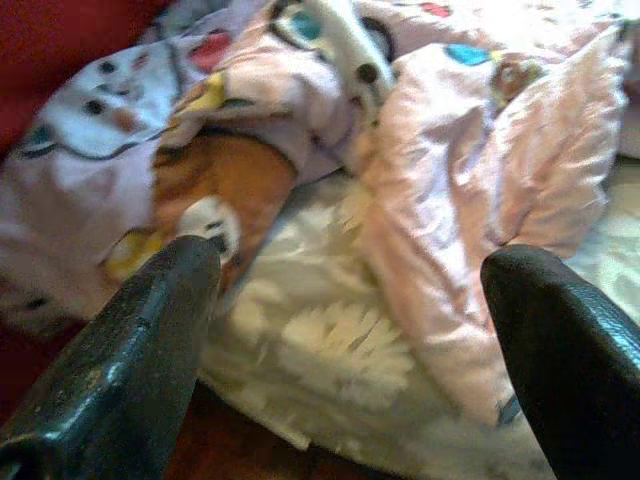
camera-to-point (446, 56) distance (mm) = 348
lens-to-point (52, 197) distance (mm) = 388
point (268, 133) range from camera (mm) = 330
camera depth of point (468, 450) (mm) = 302
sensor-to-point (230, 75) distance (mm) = 305
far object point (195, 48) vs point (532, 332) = point (195, 48)
